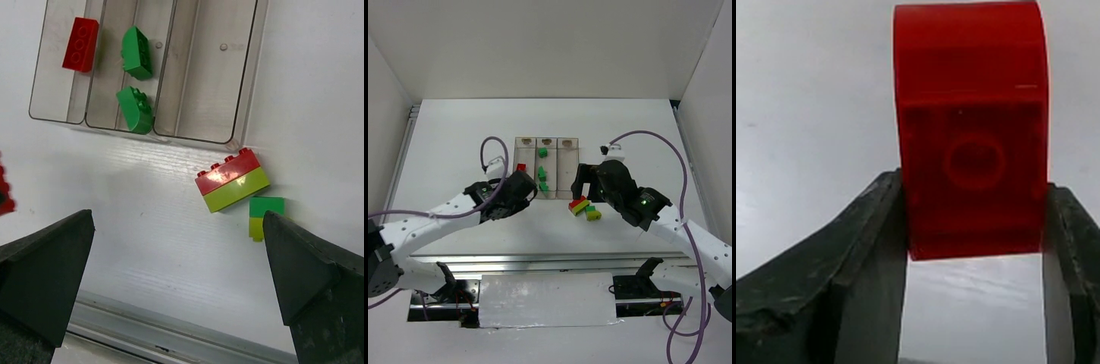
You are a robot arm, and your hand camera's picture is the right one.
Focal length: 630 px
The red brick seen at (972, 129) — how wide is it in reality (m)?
Maybe 0.029 m.
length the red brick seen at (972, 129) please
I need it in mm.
Around 54 mm long.
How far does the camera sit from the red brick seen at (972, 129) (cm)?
It's roughly 12.4 cm from the lens.
